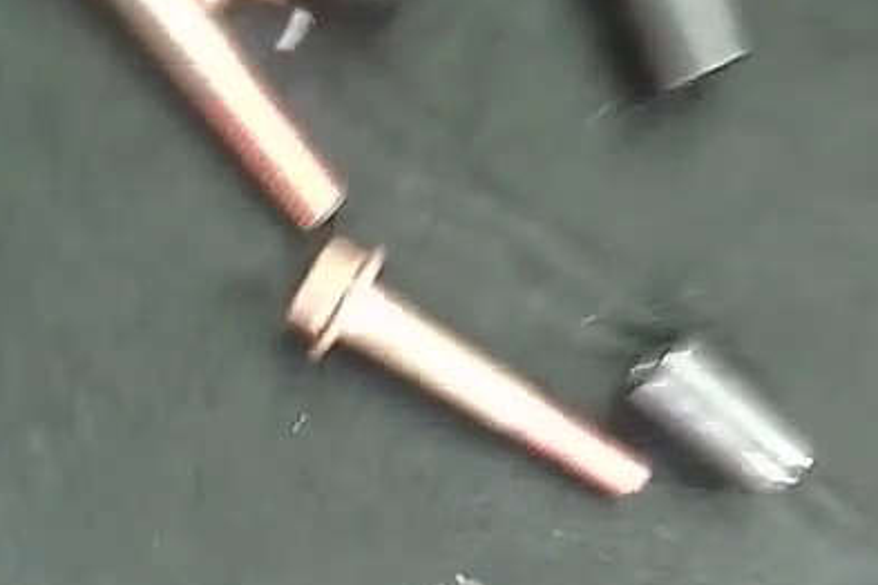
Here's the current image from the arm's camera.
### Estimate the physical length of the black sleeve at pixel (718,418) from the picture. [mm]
about 42 millimetres

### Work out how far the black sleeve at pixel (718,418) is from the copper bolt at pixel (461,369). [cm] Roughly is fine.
about 5 centimetres

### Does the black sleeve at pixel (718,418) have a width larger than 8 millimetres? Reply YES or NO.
YES

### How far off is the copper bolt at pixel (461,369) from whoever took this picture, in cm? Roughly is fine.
about 19 centimetres

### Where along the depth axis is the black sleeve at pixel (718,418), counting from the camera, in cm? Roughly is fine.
about 20 centimetres

